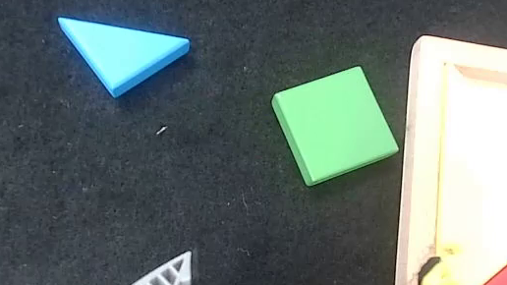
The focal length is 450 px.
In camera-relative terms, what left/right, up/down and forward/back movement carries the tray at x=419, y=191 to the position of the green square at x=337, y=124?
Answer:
Left 2.9 cm / up 2.4 cm / back 0.0 cm
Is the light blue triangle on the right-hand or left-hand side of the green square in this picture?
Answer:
Left
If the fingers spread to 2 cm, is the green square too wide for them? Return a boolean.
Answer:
True
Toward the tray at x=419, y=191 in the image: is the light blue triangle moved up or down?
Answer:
Down
